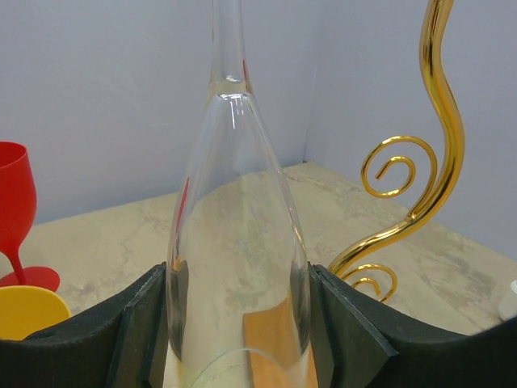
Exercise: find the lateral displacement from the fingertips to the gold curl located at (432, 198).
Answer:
Approximately 0.106 m to the right.
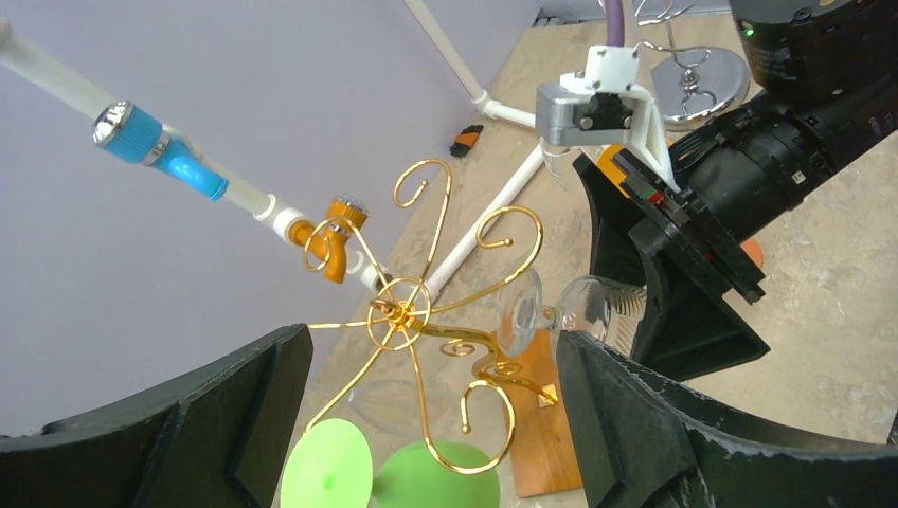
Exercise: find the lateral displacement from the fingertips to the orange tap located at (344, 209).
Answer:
Approximately 0.101 m to the left.
